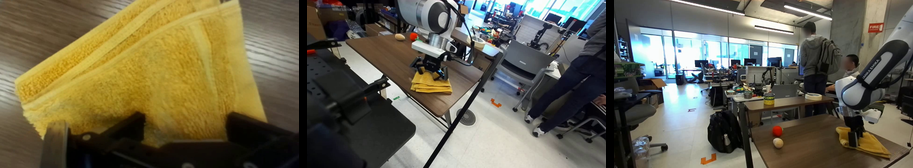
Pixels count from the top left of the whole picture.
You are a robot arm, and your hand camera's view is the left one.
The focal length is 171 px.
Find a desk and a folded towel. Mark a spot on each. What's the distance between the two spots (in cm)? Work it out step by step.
Desk: at (275, 58), depth ≈ 13.3 cm
Folded towel: at (177, 77), depth ≈ 13.0 cm
Difference across the image ≈ 7.8 cm
Depth difference = 13.3 - 13.0 = 0.3 cm
Distance = √(difference across the image² + depth difference²) = √(7.8² + 0.3²) = 7.8 cm
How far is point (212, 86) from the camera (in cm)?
13.0
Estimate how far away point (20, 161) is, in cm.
14.1
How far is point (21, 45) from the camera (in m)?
0.138
